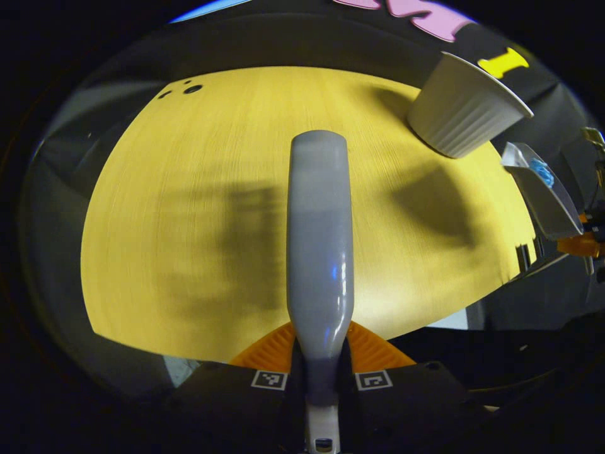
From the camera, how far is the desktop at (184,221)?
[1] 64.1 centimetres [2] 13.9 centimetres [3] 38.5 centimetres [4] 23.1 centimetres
4
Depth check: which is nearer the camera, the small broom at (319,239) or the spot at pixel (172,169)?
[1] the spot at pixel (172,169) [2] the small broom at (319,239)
2
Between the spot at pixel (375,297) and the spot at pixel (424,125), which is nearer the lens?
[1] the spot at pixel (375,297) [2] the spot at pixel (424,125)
1
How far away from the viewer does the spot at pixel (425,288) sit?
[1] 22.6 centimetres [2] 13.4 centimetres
1
